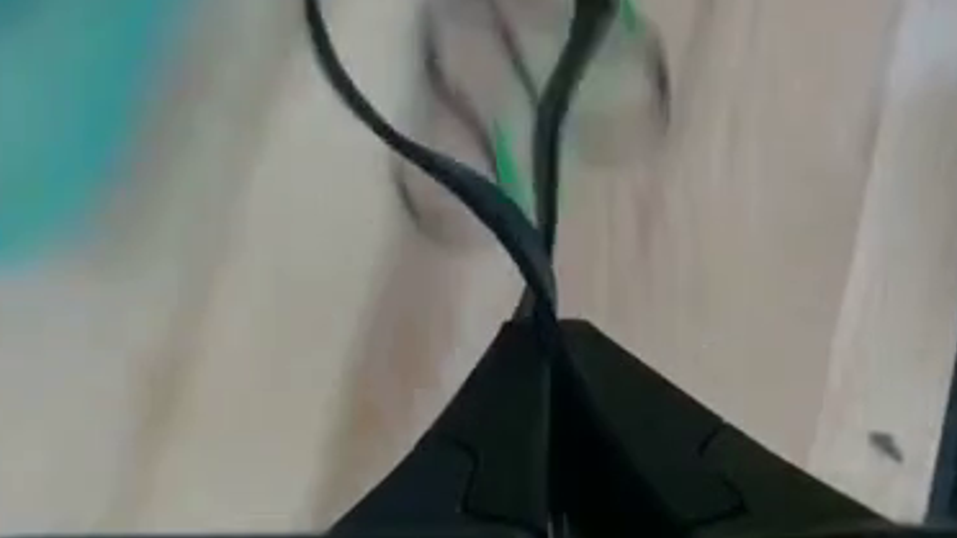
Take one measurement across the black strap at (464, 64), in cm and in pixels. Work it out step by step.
Physical size: about 7.6 cm
Edges: (309, 33), (574, 86)
Size in pixels = sqrt((574 - 309)^2 + (86 - 33)^2) = 270 px
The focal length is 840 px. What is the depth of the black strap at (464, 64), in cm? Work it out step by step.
Distance = focal length * physical size / size in pixels = 840 * 7.6 / 270 = 23.6 cm
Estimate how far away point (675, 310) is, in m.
0.242
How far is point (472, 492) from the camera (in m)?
0.063
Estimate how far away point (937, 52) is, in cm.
26.6
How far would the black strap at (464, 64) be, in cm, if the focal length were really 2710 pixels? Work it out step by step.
Distance = focal length * physical size / size in pixels = 2710 * 7.6 / 270 = 76.3 cm
